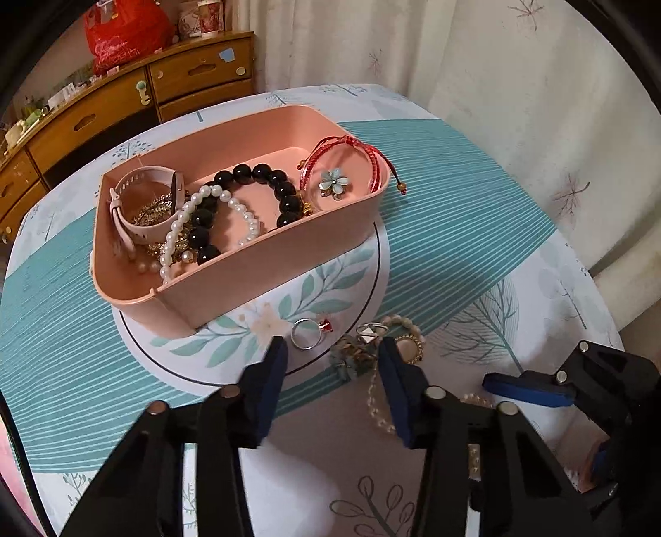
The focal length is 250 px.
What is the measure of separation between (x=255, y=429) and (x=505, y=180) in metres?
0.35

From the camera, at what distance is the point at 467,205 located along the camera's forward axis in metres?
0.20

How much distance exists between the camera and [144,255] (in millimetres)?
135

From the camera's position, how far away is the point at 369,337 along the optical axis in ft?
0.43

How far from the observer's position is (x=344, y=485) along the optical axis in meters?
0.10

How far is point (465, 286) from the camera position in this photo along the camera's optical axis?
16.1 centimetres

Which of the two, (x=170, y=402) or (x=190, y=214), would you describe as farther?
(x=190, y=214)

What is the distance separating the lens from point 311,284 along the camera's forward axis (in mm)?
150

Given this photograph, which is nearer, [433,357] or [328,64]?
[433,357]

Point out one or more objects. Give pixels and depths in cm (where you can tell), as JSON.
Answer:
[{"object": "pink tray", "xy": [248, 269], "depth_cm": 11.6}, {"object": "silver ring", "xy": [308, 333]}]

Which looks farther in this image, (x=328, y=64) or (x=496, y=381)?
(x=328, y=64)

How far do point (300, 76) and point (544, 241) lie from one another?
0.60 metres

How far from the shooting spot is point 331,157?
185 millimetres

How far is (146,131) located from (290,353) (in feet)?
1.14

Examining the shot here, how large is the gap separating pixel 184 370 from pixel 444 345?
0.15 m

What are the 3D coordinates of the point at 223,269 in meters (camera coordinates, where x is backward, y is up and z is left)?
(-0.104, 0.005, 0.046)

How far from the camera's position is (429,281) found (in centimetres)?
15.9

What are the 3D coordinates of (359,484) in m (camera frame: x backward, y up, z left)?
(-0.097, -0.103, -0.015)
